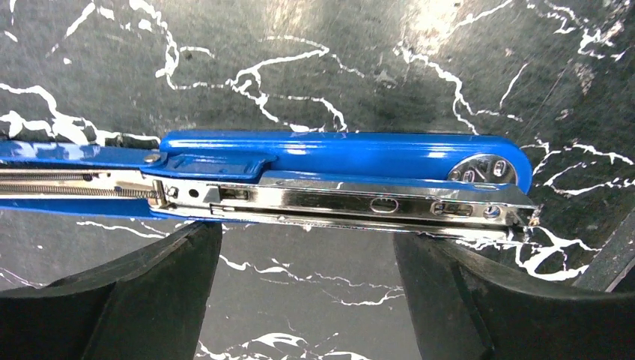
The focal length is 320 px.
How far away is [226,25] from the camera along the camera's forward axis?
4.69 inches

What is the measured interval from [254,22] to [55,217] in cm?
14.5

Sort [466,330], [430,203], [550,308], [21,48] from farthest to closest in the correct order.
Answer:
1. [21,48]
2. [430,203]
3. [466,330]
4. [550,308]

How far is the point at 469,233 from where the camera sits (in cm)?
10.9

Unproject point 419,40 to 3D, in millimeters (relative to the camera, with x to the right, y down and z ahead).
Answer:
(39, -51, 116)

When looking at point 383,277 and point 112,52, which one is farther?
point 383,277

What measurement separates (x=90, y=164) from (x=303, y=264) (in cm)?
10.4

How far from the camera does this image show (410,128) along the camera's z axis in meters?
0.131

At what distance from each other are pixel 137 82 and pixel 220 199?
6.2 cm

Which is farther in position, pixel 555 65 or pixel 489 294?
pixel 555 65

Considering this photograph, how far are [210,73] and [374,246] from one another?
0.107m

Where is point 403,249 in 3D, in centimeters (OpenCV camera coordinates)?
(3.8, 2.7, 13.3)

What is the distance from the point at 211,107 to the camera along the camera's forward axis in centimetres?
13.4

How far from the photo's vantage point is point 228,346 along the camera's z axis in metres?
0.202

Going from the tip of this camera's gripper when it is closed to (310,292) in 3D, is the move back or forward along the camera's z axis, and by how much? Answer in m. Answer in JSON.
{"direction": "forward", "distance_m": 0.026}

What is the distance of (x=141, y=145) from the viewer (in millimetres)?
145

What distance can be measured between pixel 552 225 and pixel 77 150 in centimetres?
21.0

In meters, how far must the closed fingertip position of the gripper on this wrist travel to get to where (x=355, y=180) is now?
0.042

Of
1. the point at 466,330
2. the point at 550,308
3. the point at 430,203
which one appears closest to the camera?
the point at 550,308

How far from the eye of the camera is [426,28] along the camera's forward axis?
0.374ft

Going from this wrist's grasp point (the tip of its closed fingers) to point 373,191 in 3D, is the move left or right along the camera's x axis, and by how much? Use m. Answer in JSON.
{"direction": "right", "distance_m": 0.023}

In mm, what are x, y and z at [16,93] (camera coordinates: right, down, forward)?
(-127, -39, 138)

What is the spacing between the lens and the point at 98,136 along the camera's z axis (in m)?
0.144

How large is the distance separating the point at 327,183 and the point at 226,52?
0.063 metres

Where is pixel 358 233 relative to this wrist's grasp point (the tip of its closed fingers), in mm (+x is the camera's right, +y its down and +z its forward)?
(25, 7, 6)

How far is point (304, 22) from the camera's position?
117 mm
